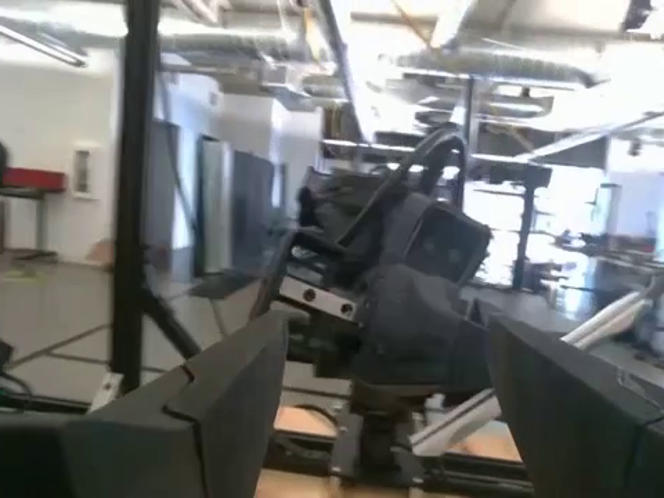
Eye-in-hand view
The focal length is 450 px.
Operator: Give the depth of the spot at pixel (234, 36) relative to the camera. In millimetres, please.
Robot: 4662 mm
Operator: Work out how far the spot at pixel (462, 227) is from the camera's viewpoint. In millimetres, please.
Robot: 262 mm
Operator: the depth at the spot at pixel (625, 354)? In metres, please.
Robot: 3.89 m
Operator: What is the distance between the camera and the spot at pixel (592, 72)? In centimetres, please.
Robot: 427 cm
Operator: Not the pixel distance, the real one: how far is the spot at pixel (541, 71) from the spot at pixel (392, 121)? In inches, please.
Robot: 66 in
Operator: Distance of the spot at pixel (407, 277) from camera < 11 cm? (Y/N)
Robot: N
